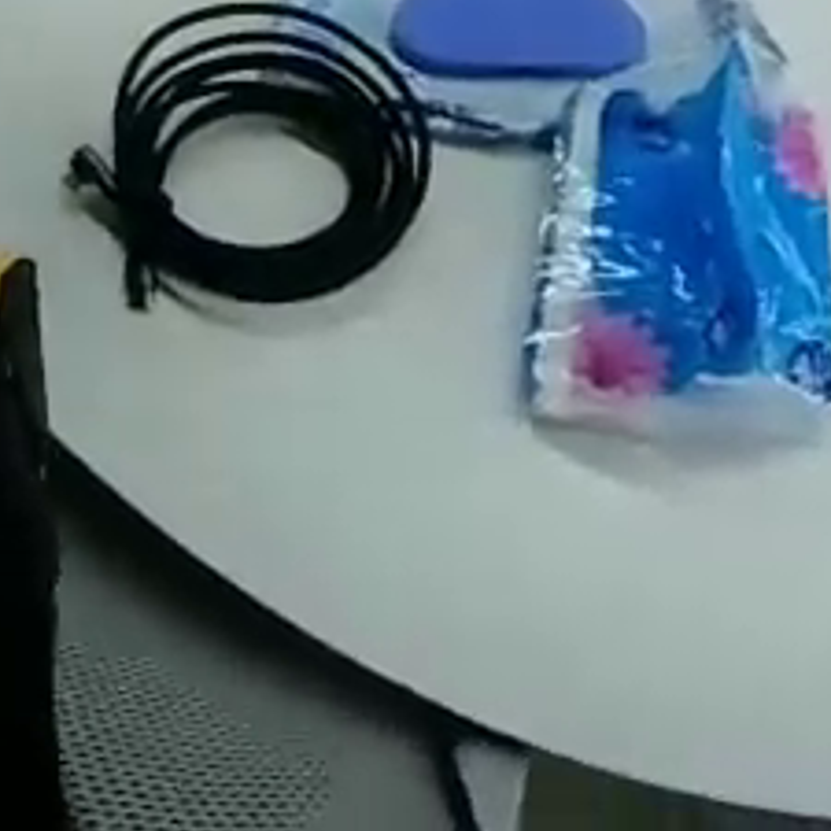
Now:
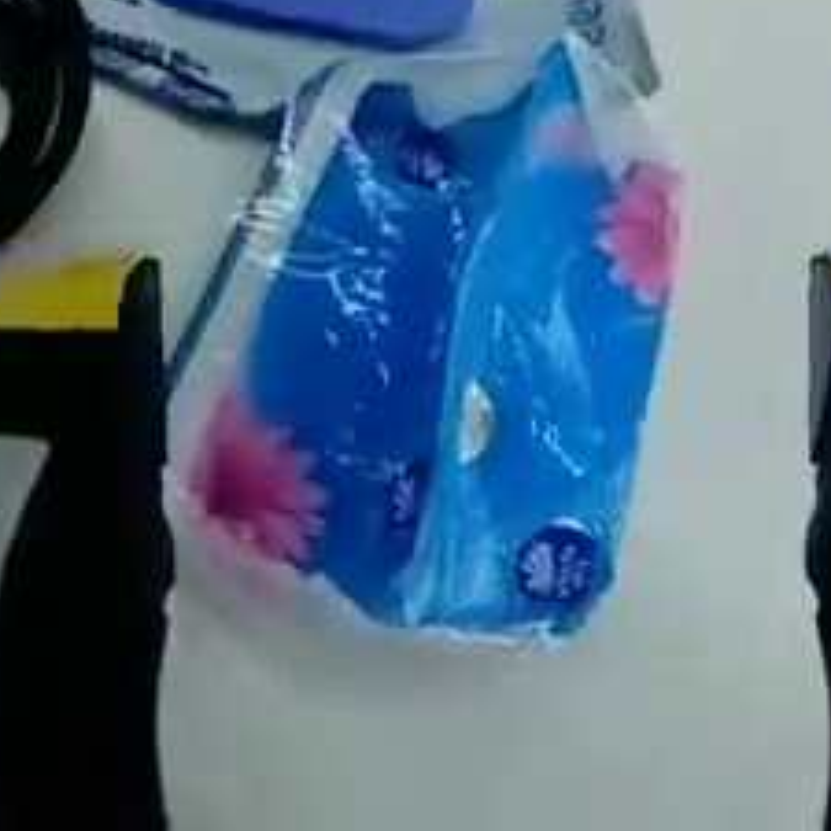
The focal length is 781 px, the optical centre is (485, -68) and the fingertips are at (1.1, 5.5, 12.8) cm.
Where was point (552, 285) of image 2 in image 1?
[762, 199]
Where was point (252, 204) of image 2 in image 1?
[555, 192]
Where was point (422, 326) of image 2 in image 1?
[695, 236]
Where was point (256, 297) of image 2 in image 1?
[582, 247]
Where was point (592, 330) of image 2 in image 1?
[792, 221]
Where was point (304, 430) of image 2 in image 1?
[641, 316]
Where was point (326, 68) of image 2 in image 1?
[572, 92]
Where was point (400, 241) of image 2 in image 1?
[661, 191]
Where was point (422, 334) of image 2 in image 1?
[697, 240]
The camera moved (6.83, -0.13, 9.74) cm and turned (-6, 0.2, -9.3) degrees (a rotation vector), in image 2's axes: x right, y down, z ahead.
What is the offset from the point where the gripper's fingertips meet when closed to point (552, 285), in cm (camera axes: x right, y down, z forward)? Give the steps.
In image 1: (762, 199)
Lens distortion: too large to triangulate
Depth ≈ 15.8 cm
Right of the camera ≈ 1.5 cm
Down from the camera ≈ 7.7 cm
Offset = (right, down, depth) - fingertips = (1.5, 7.7, 15.8) - (1.1, 5.5, 12.8) = (0.4, 2.2, 3.0) cm
If I closed now, would that point be between the fingertips? no
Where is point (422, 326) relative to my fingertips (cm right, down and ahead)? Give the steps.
In image 1: (695, 236)
Lens distortion: too large to triangulate
Depth ≈ 15.0 cm
Right of the camera ≈ -1.3 cm
Down from the camera ≈ 8.4 cm
Offset = (right, down, depth) - fingertips = (-1.3, 8.4, 15.0) - (1.1, 5.5, 12.8) = (-2.4, 2.9, 2.2) cm
If I closed now, would that point be between the fingertips? no
